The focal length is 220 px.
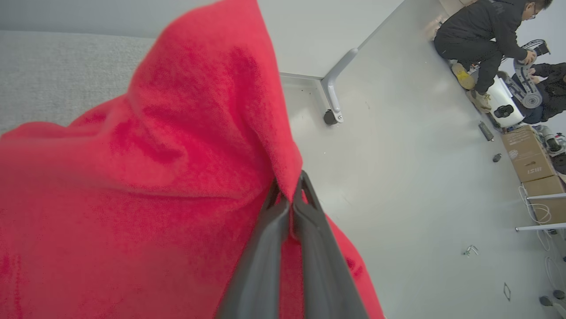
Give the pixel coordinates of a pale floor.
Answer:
(420,177)

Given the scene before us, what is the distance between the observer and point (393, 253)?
0.761m

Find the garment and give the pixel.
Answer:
(146, 177)

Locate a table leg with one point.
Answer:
[330, 88]
